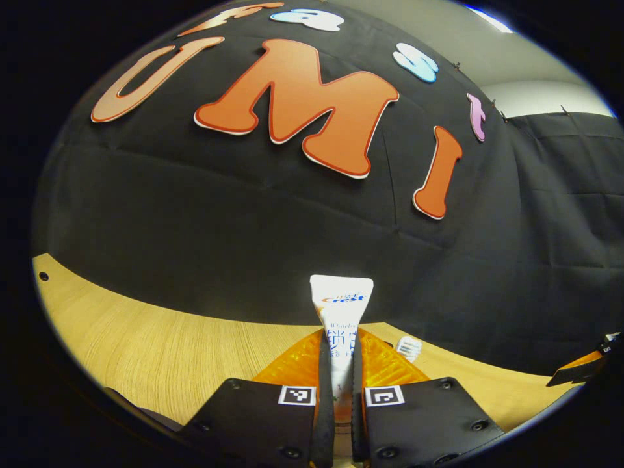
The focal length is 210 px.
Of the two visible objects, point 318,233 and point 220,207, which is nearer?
point 220,207

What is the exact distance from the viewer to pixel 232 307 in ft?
1.257

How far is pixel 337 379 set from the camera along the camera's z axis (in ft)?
0.262

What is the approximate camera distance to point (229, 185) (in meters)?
0.337

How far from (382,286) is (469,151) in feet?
2.128

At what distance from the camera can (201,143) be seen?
29.8 centimetres

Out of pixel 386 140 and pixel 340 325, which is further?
pixel 386 140

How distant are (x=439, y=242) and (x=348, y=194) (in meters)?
0.360

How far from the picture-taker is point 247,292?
1.275ft

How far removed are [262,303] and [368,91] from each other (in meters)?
0.600

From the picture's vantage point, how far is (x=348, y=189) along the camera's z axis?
1.386 feet

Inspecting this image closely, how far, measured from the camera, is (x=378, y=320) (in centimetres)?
53.6

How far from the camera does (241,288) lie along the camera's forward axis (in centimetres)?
38.3

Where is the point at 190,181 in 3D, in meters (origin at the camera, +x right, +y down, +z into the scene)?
(-0.215, -0.104, 0.307)

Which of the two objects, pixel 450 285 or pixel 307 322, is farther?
pixel 450 285

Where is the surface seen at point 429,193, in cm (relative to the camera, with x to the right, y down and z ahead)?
(32.1, -13.1, 49.6)

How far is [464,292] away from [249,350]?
0.692 meters
